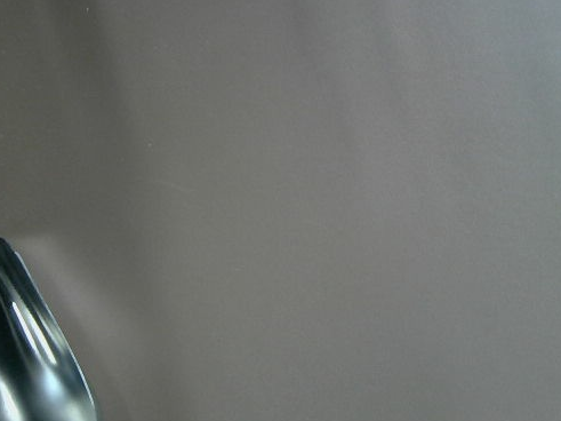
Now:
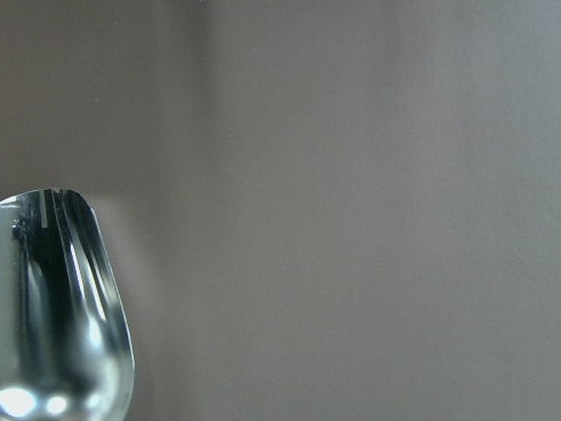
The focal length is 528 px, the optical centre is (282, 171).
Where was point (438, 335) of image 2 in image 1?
[411, 304]
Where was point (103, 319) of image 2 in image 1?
[56, 365]
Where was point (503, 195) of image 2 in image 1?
[448, 146]
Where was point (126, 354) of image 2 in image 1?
[86, 395]
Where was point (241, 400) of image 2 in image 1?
[223, 412]
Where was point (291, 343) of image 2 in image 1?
[262, 344]
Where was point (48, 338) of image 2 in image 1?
[3, 394]
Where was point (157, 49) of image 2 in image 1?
[53, 70]
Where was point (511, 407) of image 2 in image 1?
[501, 360]
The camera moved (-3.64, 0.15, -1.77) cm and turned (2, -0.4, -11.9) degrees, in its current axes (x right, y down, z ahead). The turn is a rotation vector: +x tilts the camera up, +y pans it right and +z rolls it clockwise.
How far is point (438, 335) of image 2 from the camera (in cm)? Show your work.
Same point in image 1: (411, 304)
Lens distortion: small
With the camera's turn undone = (411, 304) rotated by (-2, 0.4, 11.9) degrees = (384, 348)
Shift in x = 384 - 438 = -54 px
Pixels from centre = 384 - 282 = 102 px
Depth = (focal length · move right - pixels from centre · move ahead) / shift = (528 · (-3.64) - 102 · (-1.77)) / (-54) = (-1921.92 - (-180.54)) / (-54) = -1741.38 / (-54) = 32.2 cm
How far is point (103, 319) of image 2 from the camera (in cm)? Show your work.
Same point in image 1: (56, 365)
Lens distortion: small
With the camera's turn undone = (56, 365) rotated by (-2, 0.4, 11.9) degrees = (20, 334)
Shift in x = 20 - 103 = -83 px
Pixels from centre = 20 - 282 = -262 px
Depth = (focal length · move right - pixels from centre · move ahead) / shift = (528 · (-3.64) - (-262) · (-1.77)) / (-83) = (-1921.92 - 463.74) / (-83) = -2385.66 / (-83) = 28.7 cm
